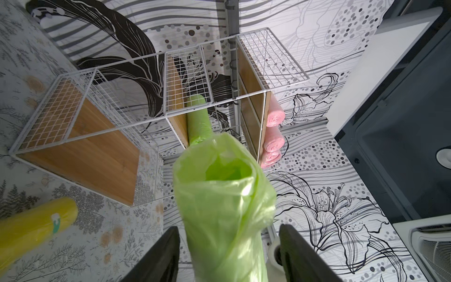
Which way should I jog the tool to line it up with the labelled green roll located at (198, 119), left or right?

Easy: left.

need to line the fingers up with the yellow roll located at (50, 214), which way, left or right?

Left, that's it.

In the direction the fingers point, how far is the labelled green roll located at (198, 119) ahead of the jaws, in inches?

Close to 9.9 inches.

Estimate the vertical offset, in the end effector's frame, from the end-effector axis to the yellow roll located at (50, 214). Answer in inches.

Move 4.3 inches down.

